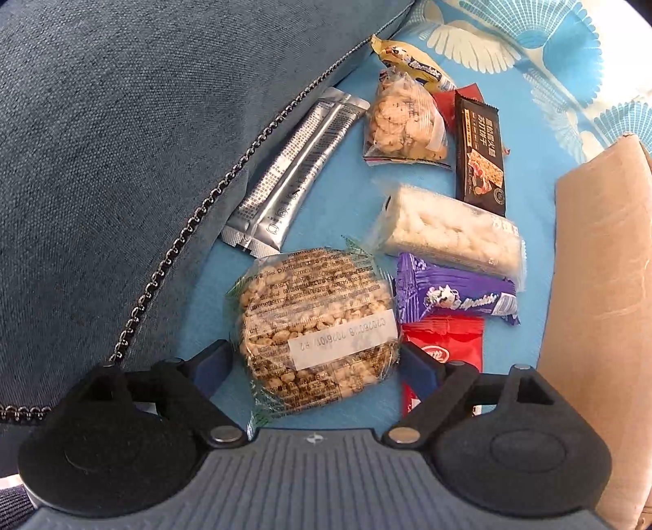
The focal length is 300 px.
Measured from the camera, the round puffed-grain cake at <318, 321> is 0.132 meters away.
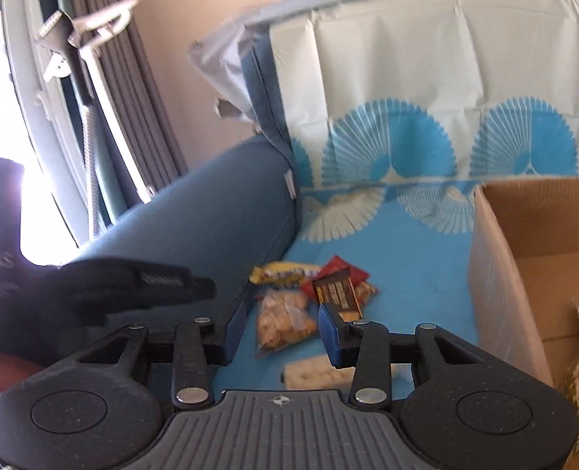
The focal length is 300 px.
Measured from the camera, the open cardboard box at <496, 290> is 0.208 meters away.
